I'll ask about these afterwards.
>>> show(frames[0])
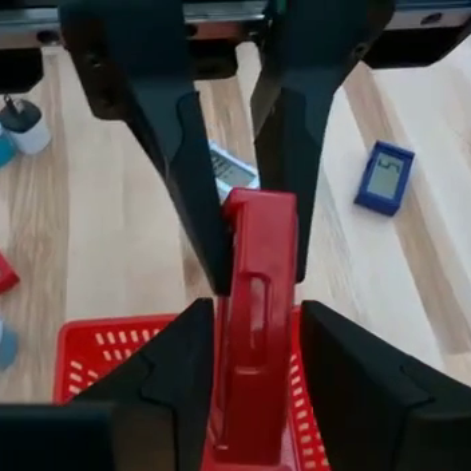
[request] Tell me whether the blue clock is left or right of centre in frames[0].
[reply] right
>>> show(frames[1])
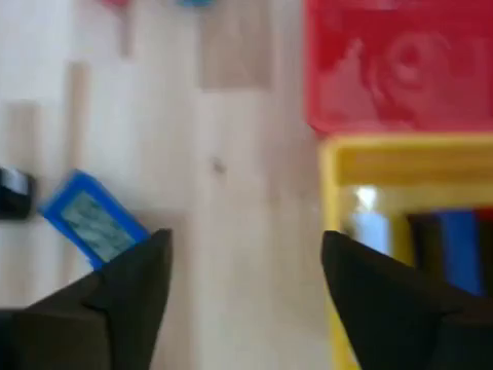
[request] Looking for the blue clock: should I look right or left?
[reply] left
